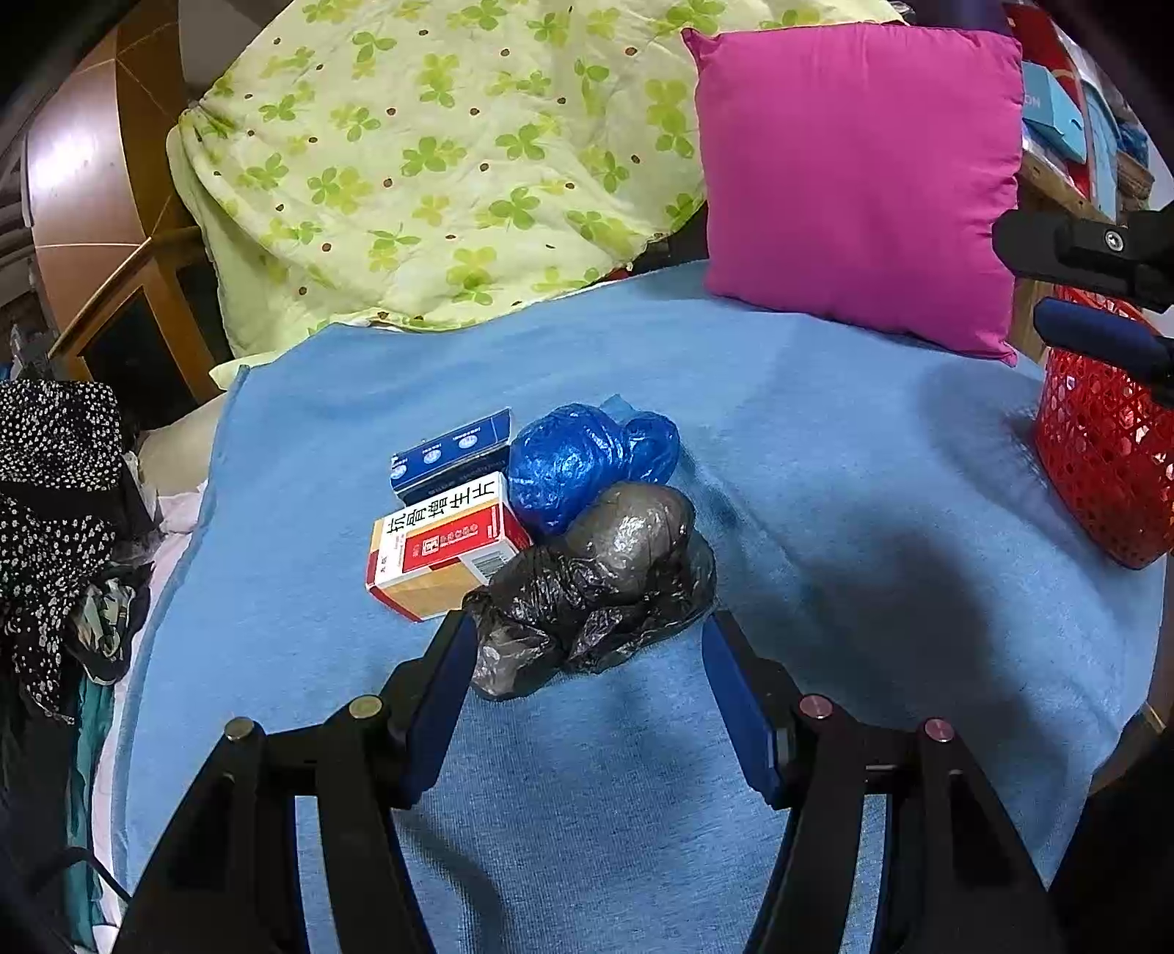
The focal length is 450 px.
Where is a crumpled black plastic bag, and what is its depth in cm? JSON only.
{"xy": [599, 580], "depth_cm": 17.5}
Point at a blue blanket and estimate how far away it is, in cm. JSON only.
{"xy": [808, 470], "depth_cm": 25.0}
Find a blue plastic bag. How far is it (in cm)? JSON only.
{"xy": [580, 459], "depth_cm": 21.5}
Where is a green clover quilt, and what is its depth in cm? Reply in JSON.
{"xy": [456, 162], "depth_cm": 69.2}
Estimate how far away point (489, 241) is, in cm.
72.8
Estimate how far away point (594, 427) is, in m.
0.23
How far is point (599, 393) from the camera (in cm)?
36.8
